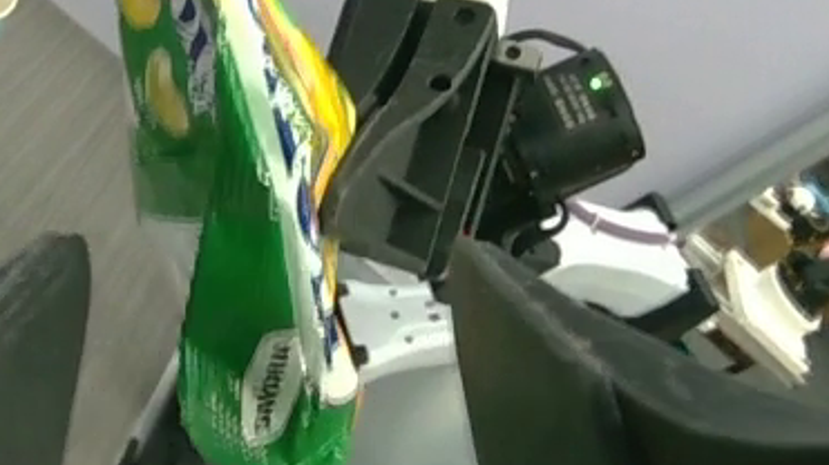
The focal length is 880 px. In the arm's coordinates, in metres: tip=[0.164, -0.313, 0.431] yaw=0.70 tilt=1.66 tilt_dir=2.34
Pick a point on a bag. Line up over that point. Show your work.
Bag: at (229, 186)
Going straight down, the gripper lands at: (266, 252)
Error right in the picture ≈ -0.012 m
Error up in the picture ≈ 0.002 m
Picture right, in the arm's axes = (cos(yaw), sin(yaw)) = (cos(0.70), sin(0.70)) = (0.765, 0.644)
Picture up, in the arm's axes = (-sin(yaw), cos(yaw)) = (-0.644, 0.765)
Move = error right × picture right + error up × picture up = -0.012 × (0.765, 0.644) + 0.002 × (-0.644, 0.765) = (-0.010, -0.006) m
Goal = tip + move = (0.164, -0.313) + (-0.010, -0.006) = (0.154, -0.319) m
Distance to move = √((-0.010)² + (-0.006)²) = 0.012 m
Lined up before the move (within 0.02 m)? 0.012 < 0.02, so yes
